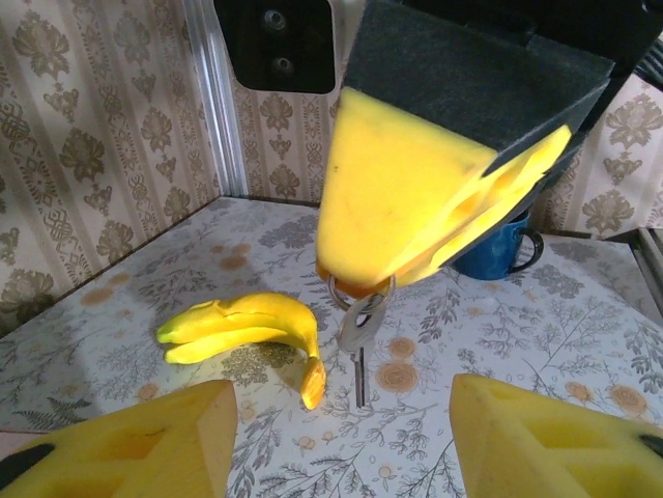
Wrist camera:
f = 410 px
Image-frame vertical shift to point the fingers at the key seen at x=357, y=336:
Up.
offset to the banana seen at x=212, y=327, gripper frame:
Left by 12.3 cm, down by 17.0 cm and forward by 25.4 cm.
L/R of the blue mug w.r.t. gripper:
Right.
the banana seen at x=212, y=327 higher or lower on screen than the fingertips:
Higher.
